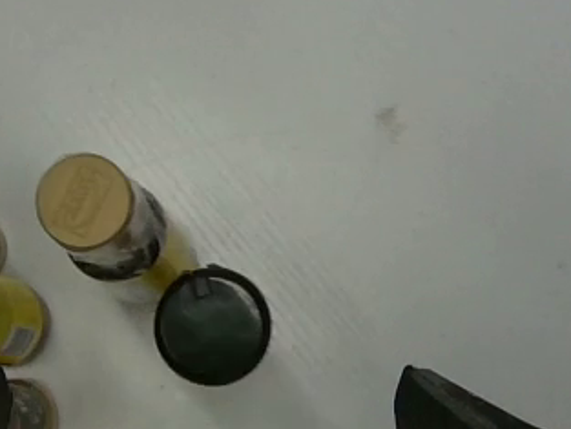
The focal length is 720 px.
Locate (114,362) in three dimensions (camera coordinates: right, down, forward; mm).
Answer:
(-83, 71, 337)

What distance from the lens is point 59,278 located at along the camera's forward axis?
343 mm

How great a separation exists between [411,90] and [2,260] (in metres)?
0.219

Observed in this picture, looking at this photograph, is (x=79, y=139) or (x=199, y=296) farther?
(x=79, y=139)

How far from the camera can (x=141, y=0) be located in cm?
37.3

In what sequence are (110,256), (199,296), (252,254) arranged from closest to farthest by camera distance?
(110,256), (199,296), (252,254)

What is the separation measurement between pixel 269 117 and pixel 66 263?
0.407 feet

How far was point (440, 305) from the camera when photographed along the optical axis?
35.3 centimetres

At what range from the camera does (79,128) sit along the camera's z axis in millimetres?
358

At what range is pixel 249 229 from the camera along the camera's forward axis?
354 millimetres

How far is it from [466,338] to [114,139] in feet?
0.648

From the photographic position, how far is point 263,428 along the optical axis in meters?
0.336

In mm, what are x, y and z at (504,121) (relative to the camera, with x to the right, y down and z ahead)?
(106, -45, 373)

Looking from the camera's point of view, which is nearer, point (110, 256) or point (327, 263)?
point (110, 256)

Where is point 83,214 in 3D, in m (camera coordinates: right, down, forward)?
(-0.058, 0.000, 0.202)

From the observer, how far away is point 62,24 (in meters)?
0.368

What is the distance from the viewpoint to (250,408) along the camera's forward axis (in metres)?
0.338

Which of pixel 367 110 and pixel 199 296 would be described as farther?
pixel 367 110

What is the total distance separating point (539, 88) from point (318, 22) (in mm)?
114

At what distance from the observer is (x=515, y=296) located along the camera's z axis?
357 millimetres

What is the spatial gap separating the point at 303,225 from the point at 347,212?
0.88 inches

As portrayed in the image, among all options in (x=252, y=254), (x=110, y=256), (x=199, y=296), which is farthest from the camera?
(x=252, y=254)

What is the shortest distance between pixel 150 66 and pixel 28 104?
6.5cm
